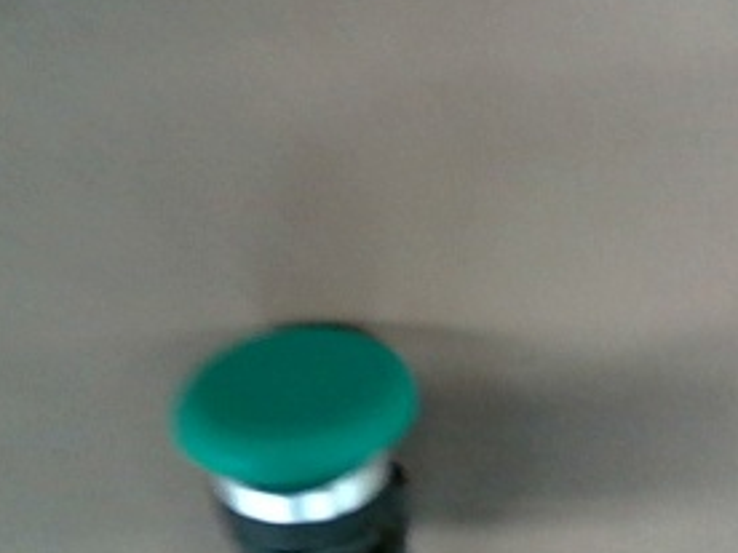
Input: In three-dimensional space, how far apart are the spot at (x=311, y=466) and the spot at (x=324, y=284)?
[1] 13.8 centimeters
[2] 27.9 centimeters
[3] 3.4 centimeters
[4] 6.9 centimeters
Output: 3
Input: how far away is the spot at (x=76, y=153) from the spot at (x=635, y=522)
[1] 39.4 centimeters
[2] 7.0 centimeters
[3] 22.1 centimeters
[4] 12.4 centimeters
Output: 4
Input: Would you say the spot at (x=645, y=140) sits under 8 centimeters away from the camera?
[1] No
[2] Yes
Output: 1
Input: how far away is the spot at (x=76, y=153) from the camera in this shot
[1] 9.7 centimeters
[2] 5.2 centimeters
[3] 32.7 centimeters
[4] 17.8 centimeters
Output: 4
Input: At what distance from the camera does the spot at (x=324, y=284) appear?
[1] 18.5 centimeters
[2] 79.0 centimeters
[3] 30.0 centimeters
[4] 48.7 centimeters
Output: 1
